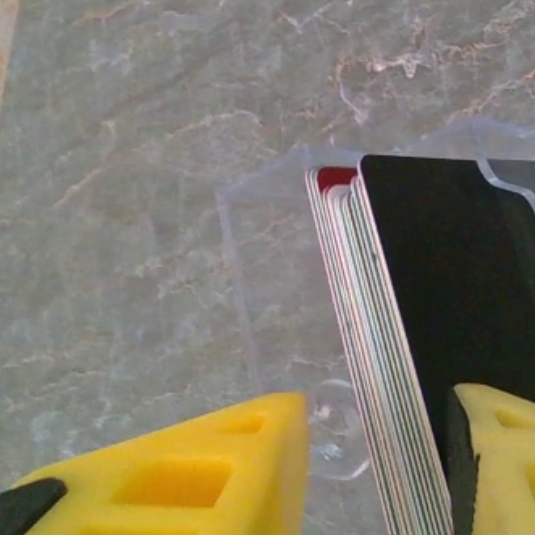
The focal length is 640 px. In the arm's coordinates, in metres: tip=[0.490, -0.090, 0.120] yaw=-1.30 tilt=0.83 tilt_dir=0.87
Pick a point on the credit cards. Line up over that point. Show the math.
Credit cards: at (474, 283)
Spot straight below the gripper: (389, 418)
Offset right in the image ≈ 0.006 m
Offset up in the image ≈ 0.021 m
Image right, in the arm's axes = (cos(yaw), sin(yaw)) = (cos(-1.30), sin(-1.30)) = (0.267, -0.964)
Image up, in the arm's axes = (-sin(yaw), cos(yaw)) = (0.964, 0.267)
Move = offset right × image right + offset up × image up = 0.006 × (0.267, -0.964) + 0.021 × (0.964, 0.267) = (0.022, 0.000) m
New position = tip + move = (0.490, -0.090) + (0.022, 0.000) = (0.512, -0.090) m
Length of the move = √(0.022² + 0.000²) = 0.022 m
Lined up to begin with (within 0.02 m)? 0.022 ≥ 0.02, so no
